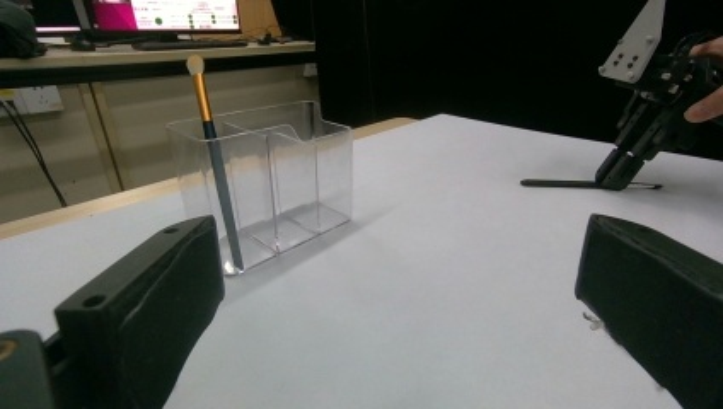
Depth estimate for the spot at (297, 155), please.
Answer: I'd say 26.9cm.
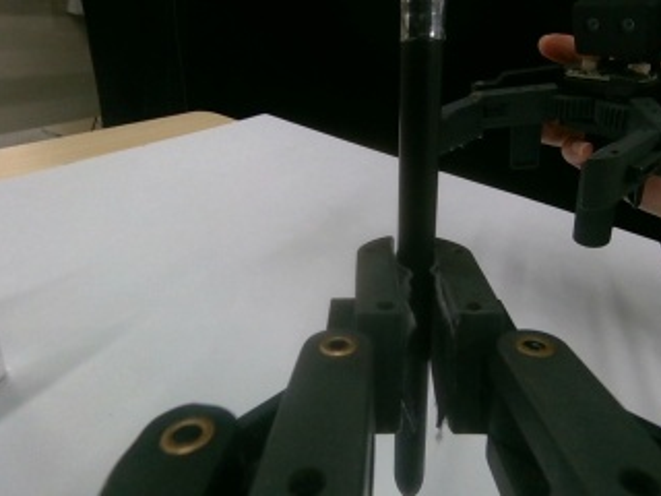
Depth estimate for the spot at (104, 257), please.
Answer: I'd say 28.7cm.
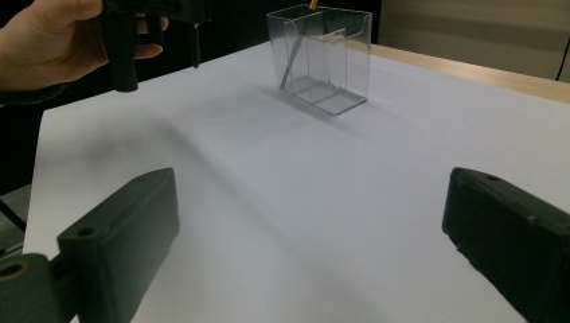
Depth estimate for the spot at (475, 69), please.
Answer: I'd say 43.8cm.
